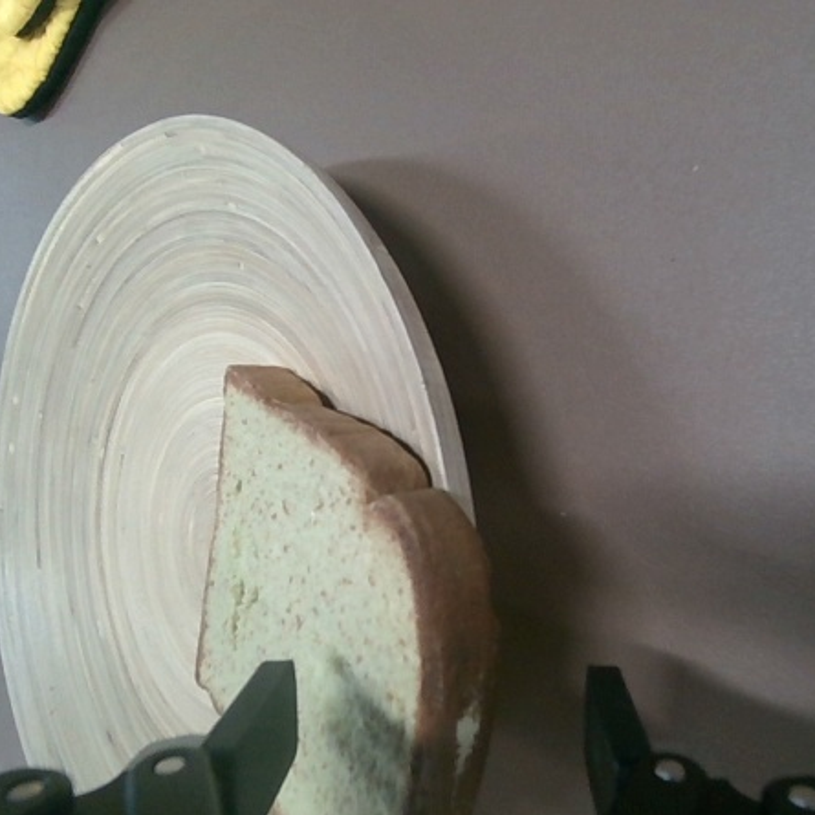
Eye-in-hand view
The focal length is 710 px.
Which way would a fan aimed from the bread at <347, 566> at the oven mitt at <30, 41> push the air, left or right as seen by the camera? left
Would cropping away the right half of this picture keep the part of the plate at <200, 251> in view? yes
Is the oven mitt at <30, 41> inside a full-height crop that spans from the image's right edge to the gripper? no
